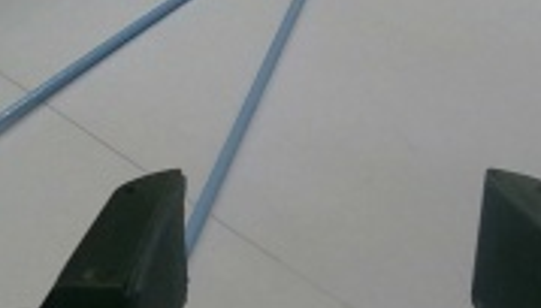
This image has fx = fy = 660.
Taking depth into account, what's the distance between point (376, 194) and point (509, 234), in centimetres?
Going straight from point (376, 194) to point (509, 234) covers 13.5 cm.
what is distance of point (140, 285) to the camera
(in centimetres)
The image puts point (140, 285) at a depth of 7.6 cm.
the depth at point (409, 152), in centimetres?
The image puts point (409, 152) at a depth of 23.8 cm.
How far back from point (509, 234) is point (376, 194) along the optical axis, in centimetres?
Behind point (509, 234), at a greater camera distance, sits point (376, 194), by 13.5 cm.
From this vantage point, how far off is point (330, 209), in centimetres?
The camera depth at point (330, 209) is 22.4 cm.
